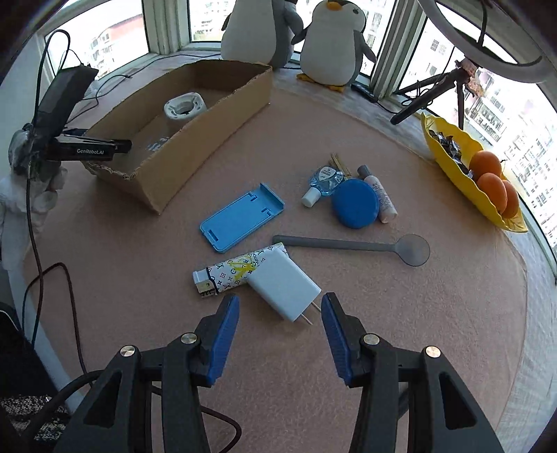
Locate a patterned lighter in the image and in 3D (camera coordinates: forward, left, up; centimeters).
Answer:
(230, 270), at (16.7, 3.9, -2.3)

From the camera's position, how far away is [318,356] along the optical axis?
15.2 centimetres

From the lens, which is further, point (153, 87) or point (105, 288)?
point (153, 87)

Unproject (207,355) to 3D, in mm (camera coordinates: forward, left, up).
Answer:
(69, 27, -42)

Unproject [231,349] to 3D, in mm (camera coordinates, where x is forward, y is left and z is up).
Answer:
(149, 37, -84)

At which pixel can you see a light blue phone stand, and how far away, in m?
(242, 216), 0.196 m

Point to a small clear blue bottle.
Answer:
(322, 181)

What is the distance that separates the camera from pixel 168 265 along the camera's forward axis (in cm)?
17.3

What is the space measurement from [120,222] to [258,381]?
0.207m

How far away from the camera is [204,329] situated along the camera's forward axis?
83 mm

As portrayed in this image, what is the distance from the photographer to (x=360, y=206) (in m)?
0.196

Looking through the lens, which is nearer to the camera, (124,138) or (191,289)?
(191,289)

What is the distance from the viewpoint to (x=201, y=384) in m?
0.061

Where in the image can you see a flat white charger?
(284, 289)

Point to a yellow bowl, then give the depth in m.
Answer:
[449,160], 0.217 m

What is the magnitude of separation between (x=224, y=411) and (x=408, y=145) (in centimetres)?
42.5

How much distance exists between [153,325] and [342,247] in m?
0.183

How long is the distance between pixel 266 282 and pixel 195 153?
5.91 inches

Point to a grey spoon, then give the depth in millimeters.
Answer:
(352, 246), 194 millimeters

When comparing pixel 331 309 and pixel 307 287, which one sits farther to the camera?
pixel 307 287

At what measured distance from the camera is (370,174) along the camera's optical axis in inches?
8.72

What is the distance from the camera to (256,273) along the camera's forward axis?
5.78 inches

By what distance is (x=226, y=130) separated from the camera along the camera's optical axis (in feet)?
0.746
